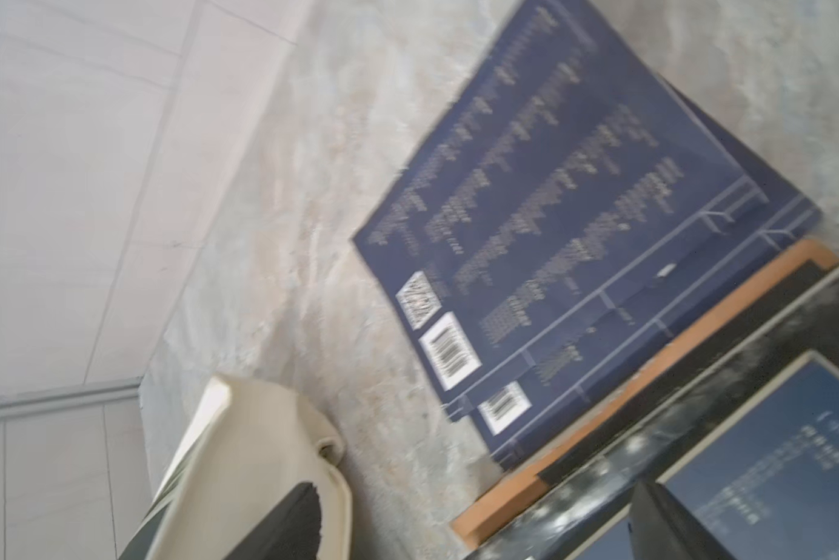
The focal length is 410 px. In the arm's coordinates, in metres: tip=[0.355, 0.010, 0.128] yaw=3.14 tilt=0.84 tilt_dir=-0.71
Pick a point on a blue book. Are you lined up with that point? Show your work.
Blue book: at (567, 180)
Where the gripper would land if lowered straight down: (640, 396)
Error right in the image ≈ -0.034 m
Error up in the image ≈ 0.092 m
Image right, in the arm's axes = (cos(yaw), sin(yaw)) = (cos(3.14), sin(3.14)) = (-1.000, 0.002)
Image up, in the arm's axes = (-sin(yaw), cos(yaw)) = (-0.002, -1.000)
Move = error right * image right + error up * image up = -0.034 * (-1.000, 0.002) + 0.092 * (-0.002, -1.000) = (0.034, -0.092) m
New position = tip + move = (0.355, 0.010) + (0.034, -0.092) = (0.389, -0.082) m
Length of the move = sqrt(0.034^2 + (-0.092)^2) = 0.098 m
Lined up (within 0.02 m)? 0.098 >= 0.02, so no
